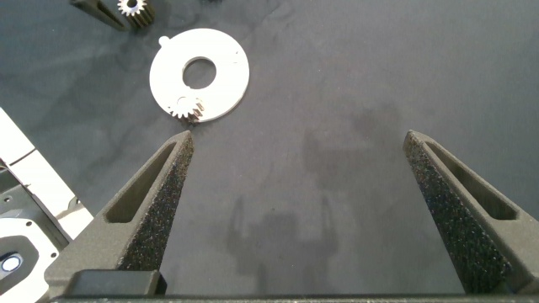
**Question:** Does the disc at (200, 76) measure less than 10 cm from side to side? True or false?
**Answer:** False

